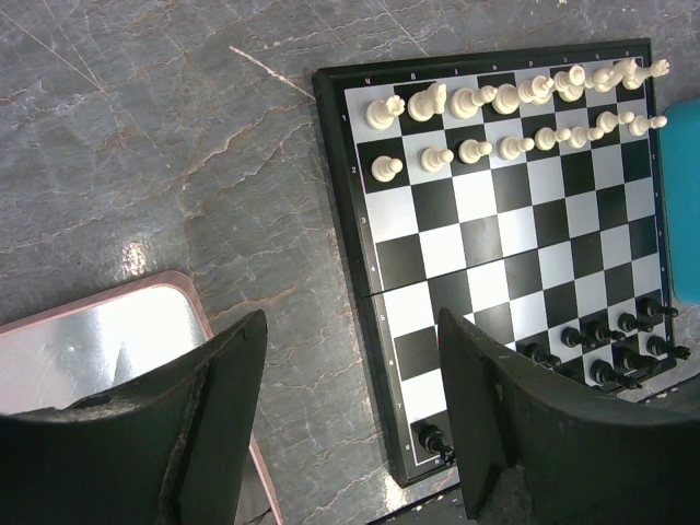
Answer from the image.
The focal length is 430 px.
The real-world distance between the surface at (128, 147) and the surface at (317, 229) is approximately 118 mm.
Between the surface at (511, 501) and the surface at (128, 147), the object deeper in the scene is the surface at (128, 147).
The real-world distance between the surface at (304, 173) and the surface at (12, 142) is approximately 155 mm.
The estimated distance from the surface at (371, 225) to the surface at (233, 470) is 186 mm.
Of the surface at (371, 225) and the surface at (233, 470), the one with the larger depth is the surface at (371, 225).
